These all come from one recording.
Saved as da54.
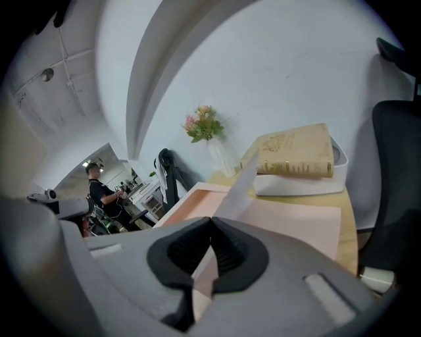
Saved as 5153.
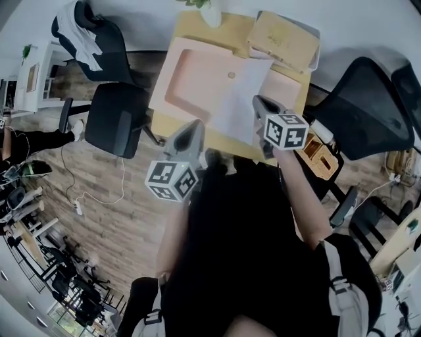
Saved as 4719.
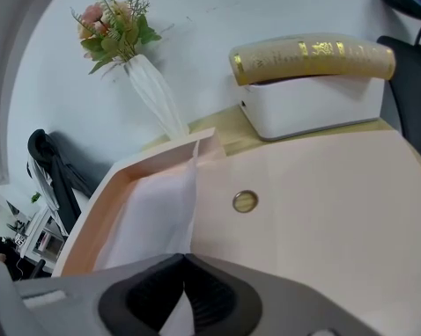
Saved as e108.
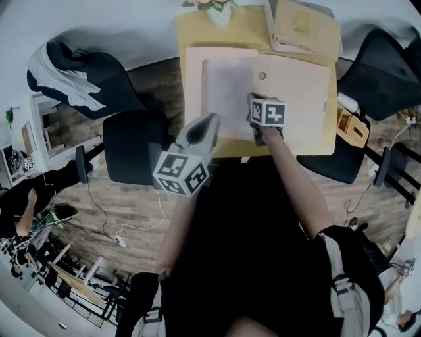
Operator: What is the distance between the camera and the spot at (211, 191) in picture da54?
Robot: 470 mm
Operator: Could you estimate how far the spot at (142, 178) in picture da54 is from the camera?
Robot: 2467 mm
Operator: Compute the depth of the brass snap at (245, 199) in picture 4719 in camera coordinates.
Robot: 156 mm
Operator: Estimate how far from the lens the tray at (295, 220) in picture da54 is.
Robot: 173 mm
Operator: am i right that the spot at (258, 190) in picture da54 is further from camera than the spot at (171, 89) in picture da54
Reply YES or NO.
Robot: NO
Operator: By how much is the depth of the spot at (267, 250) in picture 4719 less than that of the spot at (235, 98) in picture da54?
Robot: 237 mm
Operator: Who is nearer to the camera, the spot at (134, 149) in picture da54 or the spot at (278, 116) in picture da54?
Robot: the spot at (278, 116) in picture da54
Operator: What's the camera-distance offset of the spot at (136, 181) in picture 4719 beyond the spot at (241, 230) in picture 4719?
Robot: 112 mm
